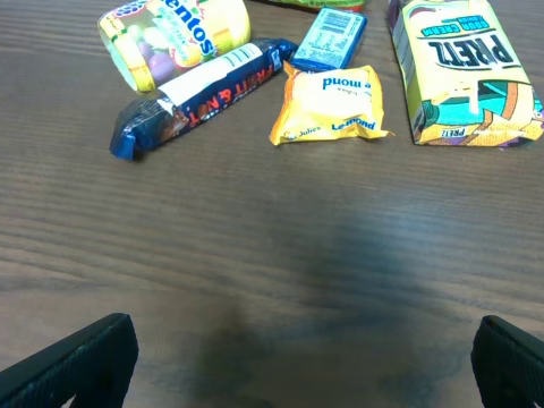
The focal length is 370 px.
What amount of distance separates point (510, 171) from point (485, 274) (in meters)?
0.078

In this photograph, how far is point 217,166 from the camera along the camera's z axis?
0.243m

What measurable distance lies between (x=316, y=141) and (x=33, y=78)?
0.227 metres

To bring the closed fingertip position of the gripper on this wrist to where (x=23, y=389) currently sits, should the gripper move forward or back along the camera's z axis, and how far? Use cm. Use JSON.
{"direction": "back", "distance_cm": 3.2}

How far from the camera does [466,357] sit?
17.0 cm

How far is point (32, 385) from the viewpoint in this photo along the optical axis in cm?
6.4

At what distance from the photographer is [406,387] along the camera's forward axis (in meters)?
0.166

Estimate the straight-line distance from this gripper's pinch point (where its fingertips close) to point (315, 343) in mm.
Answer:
93

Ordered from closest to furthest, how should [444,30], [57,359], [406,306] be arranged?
[57,359]
[406,306]
[444,30]

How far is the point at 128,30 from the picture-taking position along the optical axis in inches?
9.27

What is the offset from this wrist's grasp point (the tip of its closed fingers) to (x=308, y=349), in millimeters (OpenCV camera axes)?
(11, 37, 83)

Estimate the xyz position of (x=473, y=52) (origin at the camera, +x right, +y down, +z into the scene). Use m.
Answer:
(0.138, -0.104, 0.240)

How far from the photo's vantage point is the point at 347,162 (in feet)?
0.777

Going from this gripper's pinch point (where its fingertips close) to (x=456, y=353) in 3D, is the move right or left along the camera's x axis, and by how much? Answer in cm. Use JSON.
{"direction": "right", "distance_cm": 8.3}

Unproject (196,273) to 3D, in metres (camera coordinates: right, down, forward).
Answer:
(-0.040, 0.038, 0.204)

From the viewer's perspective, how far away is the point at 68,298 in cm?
20.2

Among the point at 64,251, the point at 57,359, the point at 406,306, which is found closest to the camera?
the point at 57,359

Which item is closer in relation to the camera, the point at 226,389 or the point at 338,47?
the point at 226,389

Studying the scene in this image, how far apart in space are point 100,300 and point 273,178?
0.118 metres

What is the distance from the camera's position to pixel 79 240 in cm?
22.0

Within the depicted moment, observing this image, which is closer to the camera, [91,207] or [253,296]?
[253,296]

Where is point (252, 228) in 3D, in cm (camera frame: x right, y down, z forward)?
(-1.1, 1.4, 21.7)

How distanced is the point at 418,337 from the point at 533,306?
6.4cm

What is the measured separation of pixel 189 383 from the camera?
17.5 centimetres

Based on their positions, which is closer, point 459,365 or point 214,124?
point 459,365

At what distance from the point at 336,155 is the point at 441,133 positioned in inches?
2.67

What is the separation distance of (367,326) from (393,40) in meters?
0.229
